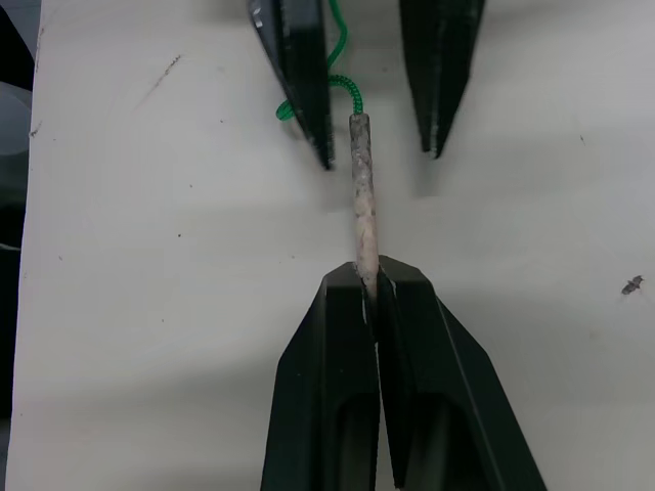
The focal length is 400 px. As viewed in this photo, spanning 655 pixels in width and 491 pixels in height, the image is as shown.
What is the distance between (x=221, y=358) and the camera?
0.10 metres

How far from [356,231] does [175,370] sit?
0.188ft

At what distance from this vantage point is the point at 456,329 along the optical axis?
0.231 ft

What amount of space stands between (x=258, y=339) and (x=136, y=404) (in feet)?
0.11

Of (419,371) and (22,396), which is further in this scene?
(22,396)

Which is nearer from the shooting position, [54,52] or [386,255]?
[386,255]

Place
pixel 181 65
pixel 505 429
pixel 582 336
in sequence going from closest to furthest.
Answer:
1. pixel 505 429
2. pixel 582 336
3. pixel 181 65

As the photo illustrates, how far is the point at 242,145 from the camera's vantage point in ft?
0.39

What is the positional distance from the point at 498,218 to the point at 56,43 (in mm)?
156

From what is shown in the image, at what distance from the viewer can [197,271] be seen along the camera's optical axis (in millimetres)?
108

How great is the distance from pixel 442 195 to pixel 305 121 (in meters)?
0.04

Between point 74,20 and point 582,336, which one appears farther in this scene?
point 74,20

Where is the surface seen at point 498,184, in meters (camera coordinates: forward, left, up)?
(0.111, -0.048, 0.016)

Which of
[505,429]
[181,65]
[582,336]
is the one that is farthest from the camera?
[181,65]

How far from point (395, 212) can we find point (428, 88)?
0.03 metres

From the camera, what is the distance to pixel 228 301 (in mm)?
105

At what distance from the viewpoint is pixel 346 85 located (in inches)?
4.46

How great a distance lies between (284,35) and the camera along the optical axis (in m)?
0.08

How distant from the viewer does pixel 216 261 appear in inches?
4.27

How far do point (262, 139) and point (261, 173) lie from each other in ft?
0.04

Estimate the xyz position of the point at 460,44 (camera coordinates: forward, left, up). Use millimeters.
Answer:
(83, -28, 41)

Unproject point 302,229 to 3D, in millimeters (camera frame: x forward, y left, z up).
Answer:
(109, 7, 3)

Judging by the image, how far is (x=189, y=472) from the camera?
0.303 ft
